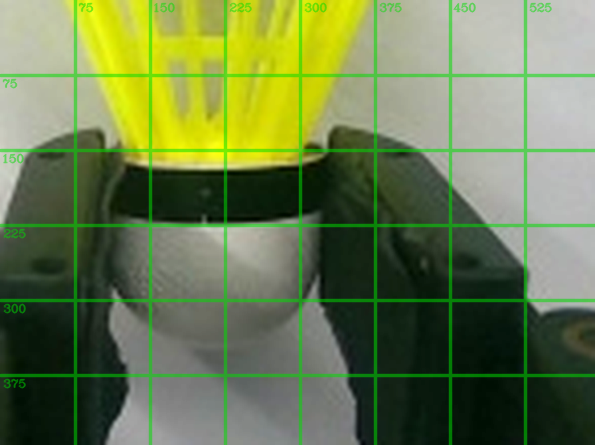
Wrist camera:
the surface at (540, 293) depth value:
5.4 inches
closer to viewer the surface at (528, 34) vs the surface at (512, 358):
The surface at (512, 358)
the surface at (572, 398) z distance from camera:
2.6 inches
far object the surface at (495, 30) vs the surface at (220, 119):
The surface at (495, 30)
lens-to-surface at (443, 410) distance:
3.0 inches
